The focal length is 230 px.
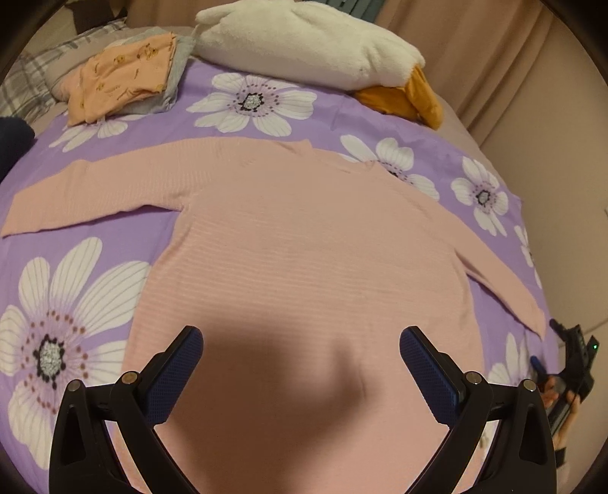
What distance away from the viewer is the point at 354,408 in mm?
163

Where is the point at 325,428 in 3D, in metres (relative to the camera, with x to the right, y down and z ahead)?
(0.018, 0.132, 0.148)

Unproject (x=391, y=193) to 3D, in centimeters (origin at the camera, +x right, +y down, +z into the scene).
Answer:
(14.0, -10.6, 34.1)

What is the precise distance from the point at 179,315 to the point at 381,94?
1.728 ft

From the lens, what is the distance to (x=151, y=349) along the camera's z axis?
0.140 meters

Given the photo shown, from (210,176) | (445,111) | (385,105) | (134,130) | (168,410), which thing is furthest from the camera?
(445,111)

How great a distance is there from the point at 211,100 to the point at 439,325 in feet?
1.786

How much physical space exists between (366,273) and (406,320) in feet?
0.216

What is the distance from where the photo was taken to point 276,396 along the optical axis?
0.154 meters

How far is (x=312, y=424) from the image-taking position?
14.9 centimetres

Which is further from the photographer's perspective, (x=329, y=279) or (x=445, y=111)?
(x=445, y=111)

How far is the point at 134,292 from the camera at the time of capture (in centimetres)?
16.3

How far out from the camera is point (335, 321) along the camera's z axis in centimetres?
20.0

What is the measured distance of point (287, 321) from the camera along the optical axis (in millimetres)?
188

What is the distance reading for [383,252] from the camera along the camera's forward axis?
26.1cm

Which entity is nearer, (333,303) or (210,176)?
(333,303)

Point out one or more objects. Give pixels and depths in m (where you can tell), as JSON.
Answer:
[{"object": "pink long-sleeved sweater", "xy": [304, 243], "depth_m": 0.235}, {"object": "purple flowered bedspread", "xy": [266, 125], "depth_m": 0.358}, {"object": "white plush duck", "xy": [304, 42]}]

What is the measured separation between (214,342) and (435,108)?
62.6cm
